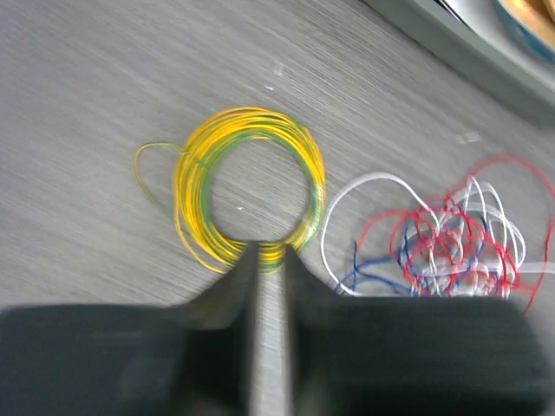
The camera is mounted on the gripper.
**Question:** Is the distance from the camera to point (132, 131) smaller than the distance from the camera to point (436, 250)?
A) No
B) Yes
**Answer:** B)

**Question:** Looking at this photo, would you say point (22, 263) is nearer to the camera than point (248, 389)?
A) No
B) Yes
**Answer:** A)

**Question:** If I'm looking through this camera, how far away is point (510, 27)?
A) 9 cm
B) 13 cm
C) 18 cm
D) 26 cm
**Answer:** D)

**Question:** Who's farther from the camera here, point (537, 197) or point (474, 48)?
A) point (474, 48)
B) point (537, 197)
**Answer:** B)

